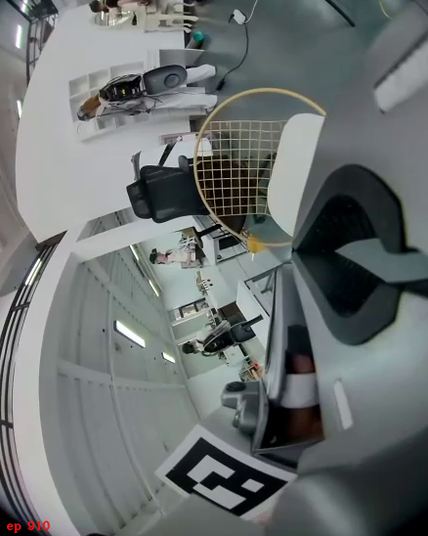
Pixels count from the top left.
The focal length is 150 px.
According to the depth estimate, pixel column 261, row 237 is 5.1ft from the camera.
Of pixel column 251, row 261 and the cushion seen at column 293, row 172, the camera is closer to the cushion seen at column 293, row 172.
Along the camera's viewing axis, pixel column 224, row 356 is 19.3ft out.
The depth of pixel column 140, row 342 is 9.8ft.
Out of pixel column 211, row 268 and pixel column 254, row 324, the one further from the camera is pixel column 211, row 268.
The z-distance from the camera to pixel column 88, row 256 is 6.2ft.
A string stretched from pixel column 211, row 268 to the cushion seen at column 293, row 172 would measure 15.4ft.
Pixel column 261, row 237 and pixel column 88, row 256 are 8.1ft apart.
